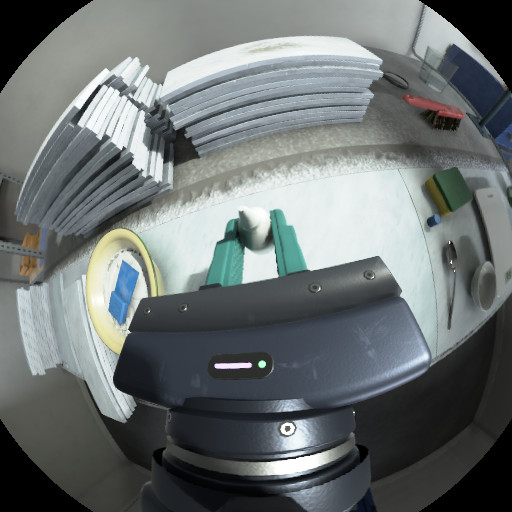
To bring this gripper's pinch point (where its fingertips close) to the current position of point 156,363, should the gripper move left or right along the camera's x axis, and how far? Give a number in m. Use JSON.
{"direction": "left", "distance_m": 0.034}

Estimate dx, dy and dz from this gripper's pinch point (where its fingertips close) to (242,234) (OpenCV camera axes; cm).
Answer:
(-1.0, 1.2, -2.4)

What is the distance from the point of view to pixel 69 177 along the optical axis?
0.488 feet

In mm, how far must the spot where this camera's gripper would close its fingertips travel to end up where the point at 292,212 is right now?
93

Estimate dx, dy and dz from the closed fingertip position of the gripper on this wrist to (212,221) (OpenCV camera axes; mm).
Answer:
(-61, -21, 94)

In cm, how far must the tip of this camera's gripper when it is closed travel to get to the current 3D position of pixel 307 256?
9.3

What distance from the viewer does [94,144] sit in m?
0.125

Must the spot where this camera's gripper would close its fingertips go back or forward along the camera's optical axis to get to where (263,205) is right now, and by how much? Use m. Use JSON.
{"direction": "forward", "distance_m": 0.083}

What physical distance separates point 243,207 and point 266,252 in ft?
0.198

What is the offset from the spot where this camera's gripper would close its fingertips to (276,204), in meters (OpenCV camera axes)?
(0.026, -0.041, 0.080)

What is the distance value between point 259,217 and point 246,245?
0.081 ft

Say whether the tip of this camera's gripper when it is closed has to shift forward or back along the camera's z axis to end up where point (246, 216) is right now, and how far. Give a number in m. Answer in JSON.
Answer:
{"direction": "back", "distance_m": 0.050}

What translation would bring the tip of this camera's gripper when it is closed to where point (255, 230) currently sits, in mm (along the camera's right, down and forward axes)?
(-1, 10, -33)

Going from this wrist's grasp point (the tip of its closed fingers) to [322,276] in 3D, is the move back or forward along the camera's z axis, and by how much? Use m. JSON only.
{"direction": "back", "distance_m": 0.088}

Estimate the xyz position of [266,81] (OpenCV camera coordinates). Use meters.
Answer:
(0.013, -0.223, 0.158)

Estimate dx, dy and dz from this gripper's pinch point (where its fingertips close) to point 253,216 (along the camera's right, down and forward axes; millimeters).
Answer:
(-2, 3, -45)

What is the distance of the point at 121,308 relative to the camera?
212 millimetres

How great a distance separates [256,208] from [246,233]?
2.2cm

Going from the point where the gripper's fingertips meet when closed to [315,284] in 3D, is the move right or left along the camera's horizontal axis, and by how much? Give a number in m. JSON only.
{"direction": "right", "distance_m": 0.020}

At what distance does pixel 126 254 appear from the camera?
0.786 feet
